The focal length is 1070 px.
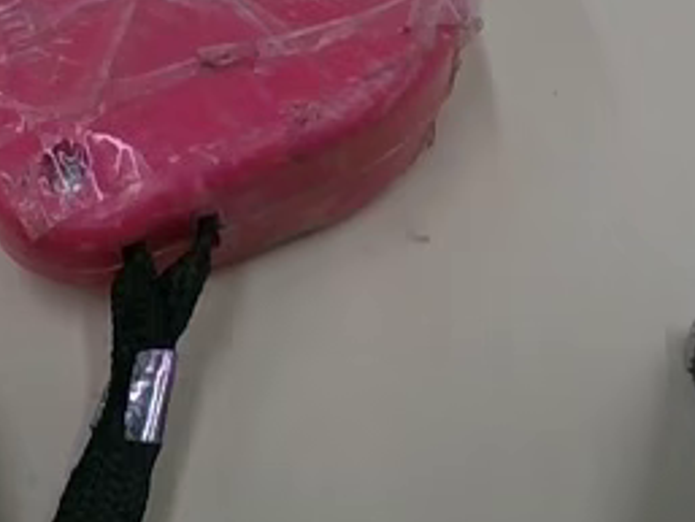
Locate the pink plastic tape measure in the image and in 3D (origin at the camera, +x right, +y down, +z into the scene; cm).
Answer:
(177, 9), at (-1.6, -2.4, 10.0)

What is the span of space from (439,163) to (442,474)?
0.034 meters

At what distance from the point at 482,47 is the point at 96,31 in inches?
1.82

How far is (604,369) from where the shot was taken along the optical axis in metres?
0.104

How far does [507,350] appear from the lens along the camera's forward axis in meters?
0.104

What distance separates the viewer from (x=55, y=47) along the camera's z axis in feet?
0.322

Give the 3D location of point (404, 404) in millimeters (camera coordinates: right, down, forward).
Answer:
(5, 13, 101)

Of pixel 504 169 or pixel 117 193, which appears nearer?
pixel 117 193

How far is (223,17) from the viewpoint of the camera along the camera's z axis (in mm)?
100

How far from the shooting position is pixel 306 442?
0.098 meters

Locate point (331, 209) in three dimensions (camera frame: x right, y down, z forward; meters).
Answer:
(-0.002, -0.005, 0.107)

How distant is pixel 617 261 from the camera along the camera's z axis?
4.33 inches

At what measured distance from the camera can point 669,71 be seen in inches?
4.83

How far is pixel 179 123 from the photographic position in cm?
9.5
